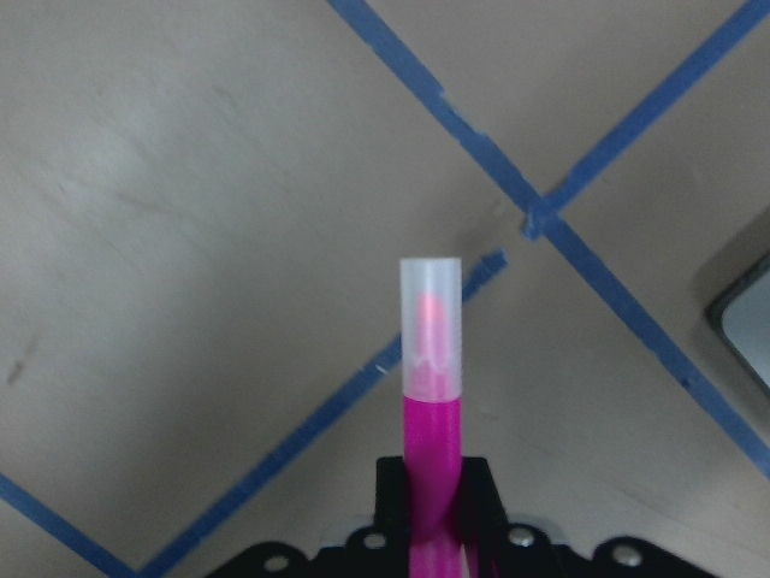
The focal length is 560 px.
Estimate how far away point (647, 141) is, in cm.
22.2
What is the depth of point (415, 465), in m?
0.144
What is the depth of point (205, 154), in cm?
21.6
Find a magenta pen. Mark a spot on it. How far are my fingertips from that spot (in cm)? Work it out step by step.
Where the fingertips would meet: pixel (431, 491), depth ≈ 16.0 cm
Magenta pen: pixel (431, 289), depth ≈ 14.5 cm
Ahead = object depth - fingertip depth = 14.5 - 16.0 = -1.5 cm
Right of the fingertips ≈ -0.1 cm
Down from the fingertips ≈ -5.8 cm
Straight-line distance = √(ahead² + right² + down²) = √((-1.5)² + (-0.1)² + (-5.8)²) = 6.0 cm
